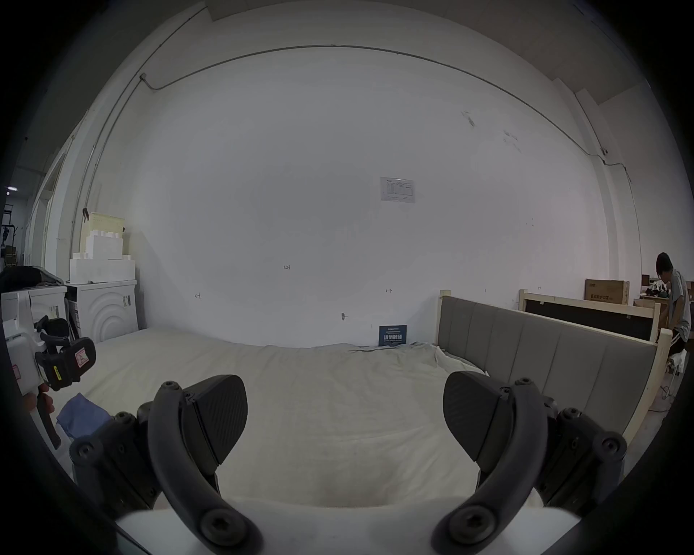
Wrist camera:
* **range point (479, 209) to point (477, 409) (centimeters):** 157.8
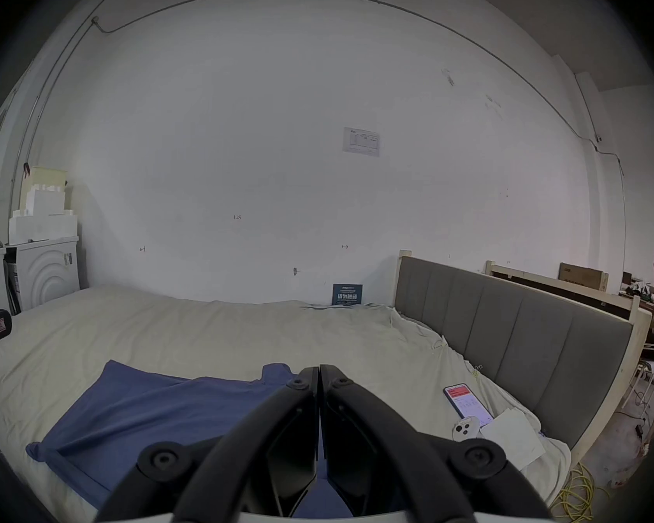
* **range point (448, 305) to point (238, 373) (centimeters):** 74.0
